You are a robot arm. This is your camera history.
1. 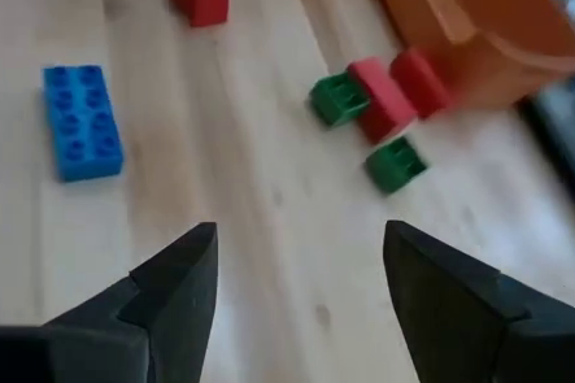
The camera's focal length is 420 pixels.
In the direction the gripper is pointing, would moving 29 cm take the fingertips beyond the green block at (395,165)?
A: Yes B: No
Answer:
A
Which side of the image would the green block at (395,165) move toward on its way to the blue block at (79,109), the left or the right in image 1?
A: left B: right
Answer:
A
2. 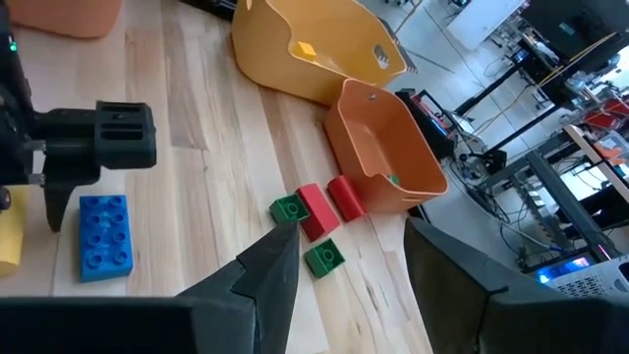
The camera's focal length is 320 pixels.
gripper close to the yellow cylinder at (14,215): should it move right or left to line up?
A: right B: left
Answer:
B
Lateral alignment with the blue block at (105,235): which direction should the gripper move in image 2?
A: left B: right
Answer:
A
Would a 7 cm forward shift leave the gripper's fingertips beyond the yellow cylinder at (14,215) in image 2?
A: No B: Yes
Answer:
A
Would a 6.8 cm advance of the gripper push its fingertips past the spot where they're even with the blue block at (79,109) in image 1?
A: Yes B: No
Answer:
B
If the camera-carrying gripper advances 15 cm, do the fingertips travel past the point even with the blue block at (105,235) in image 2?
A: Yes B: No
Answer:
A
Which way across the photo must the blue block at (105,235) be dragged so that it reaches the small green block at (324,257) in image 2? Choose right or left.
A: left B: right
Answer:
B
